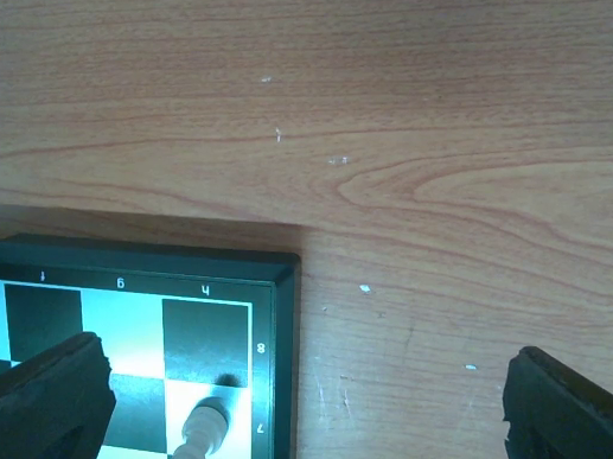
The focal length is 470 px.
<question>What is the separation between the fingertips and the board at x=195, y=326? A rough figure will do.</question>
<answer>That's about 8 cm.</answer>
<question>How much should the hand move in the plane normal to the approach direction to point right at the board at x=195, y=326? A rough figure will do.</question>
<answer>Shift 4 cm to the left and 4 cm down.</answer>
